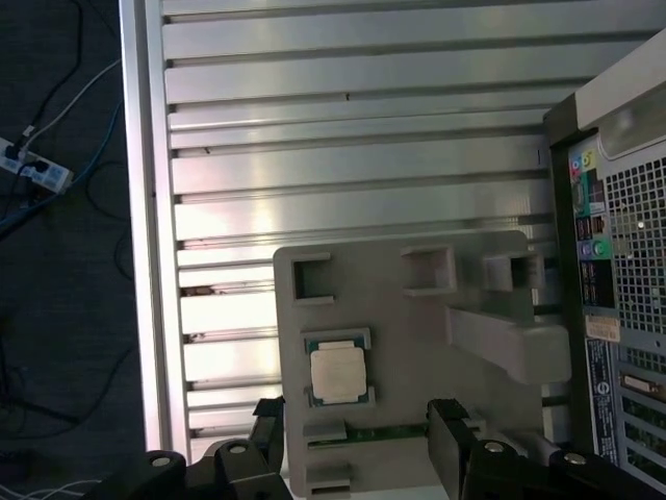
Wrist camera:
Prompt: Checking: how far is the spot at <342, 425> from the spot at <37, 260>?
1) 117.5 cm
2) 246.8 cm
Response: 1) 117.5 cm

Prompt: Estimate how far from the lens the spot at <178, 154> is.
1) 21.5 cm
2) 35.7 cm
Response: 2) 35.7 cm

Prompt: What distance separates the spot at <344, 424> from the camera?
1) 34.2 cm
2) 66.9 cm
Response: 1) 34.2 cm

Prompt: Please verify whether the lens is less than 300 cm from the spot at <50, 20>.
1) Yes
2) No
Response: 1) Yes

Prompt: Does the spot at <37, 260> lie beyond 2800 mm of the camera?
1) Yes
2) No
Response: 2) No

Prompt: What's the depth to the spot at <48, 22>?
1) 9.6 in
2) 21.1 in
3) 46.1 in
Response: 3) 46.1 in

